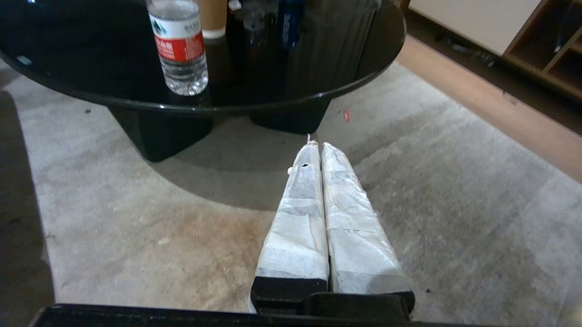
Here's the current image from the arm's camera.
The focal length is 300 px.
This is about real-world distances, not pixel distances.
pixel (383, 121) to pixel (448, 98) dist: 38.0 centimetres
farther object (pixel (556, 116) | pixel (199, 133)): pixel (556, 116)
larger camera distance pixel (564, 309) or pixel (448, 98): pixel (448, 98)
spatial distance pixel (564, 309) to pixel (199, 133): 109.3 centimetres
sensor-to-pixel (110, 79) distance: 45.2 centimetres
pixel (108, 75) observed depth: 46.0 centimetres
